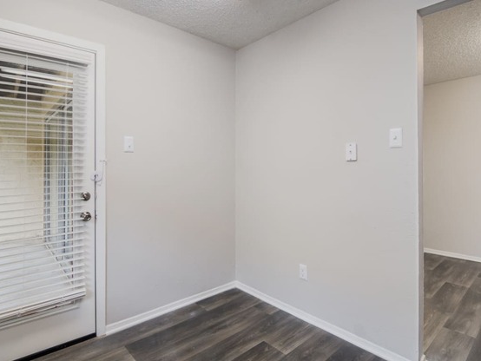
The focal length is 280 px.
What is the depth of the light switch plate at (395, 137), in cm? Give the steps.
Opposite edges: (395, 127), (395, 147)
Actual span ≈ 12.0 cm
Apparent span = 147 - 127 = 20 px
Distance = focal length × actual span / apparent span = 280 × 12.0 / 20 = 168.0 cm
